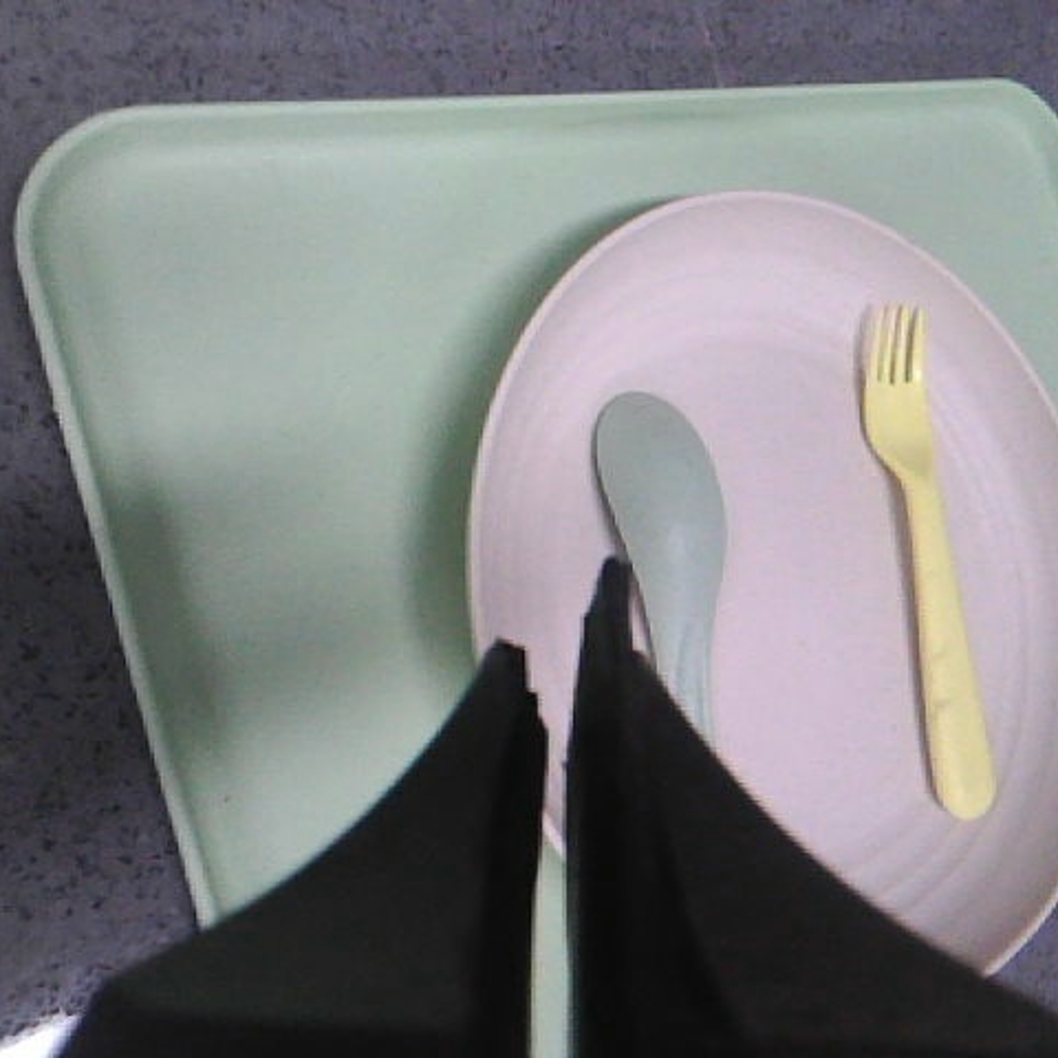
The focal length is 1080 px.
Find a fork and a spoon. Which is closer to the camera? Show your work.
Fork: pixel (895, 331), depth ≈ 35.6 cm
Spoon: pixel (660, 486), depth ≈ 28.5 cm
Compare the depths: 28.5 < 35.6
Answer: spoon
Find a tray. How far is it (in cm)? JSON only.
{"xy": [283, 296], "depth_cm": 26.1}
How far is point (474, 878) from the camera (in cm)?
7.3
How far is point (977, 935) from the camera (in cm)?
29.9
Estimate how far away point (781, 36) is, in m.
0.372
